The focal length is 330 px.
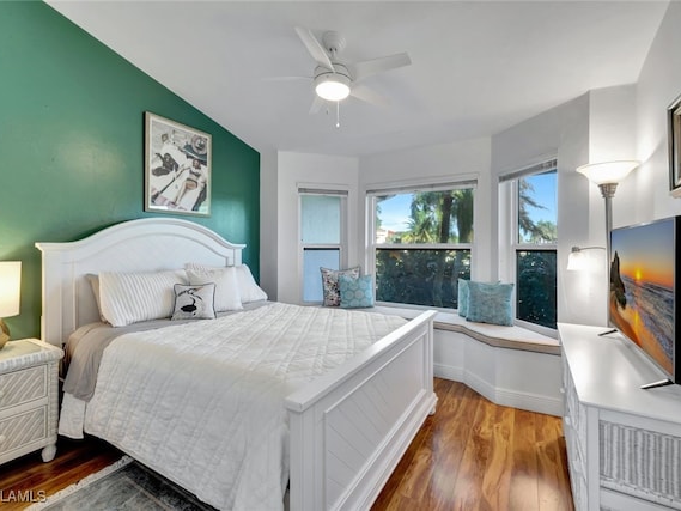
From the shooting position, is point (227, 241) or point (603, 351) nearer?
point (603, 351)

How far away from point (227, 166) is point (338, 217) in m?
1.40

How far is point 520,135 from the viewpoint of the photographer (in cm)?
294

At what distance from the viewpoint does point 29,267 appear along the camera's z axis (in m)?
2.17

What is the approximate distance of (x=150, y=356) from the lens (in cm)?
169

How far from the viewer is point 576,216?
2.43 m

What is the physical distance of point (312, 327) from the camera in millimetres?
2194

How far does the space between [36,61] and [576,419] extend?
3680mm

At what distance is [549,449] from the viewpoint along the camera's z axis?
2.03 metres

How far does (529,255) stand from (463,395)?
54.8 inches

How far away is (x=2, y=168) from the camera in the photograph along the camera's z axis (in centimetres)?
206

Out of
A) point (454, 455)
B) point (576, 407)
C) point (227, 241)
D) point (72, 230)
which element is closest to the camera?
point (576, 407)

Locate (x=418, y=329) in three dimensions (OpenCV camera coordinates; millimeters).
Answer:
(533, 506, 2227)

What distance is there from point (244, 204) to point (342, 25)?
227cm

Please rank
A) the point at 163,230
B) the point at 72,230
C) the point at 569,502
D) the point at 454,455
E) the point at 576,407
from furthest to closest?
the point at 163,230, the point at 72,230, the point at 454,455, the point at 569,502, the point at 576,407

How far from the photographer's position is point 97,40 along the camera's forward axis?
252 centimetres

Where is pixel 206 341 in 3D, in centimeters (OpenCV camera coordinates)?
(-73, 47, 182)

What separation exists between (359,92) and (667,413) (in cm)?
211

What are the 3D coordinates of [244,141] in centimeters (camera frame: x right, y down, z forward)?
(-109, -130, 378)

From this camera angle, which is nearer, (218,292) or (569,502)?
(569,502)

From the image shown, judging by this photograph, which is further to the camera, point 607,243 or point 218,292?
point 218,292

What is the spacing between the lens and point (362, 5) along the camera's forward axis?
6.14 ft

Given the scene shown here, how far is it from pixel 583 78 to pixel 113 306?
3.52 meters
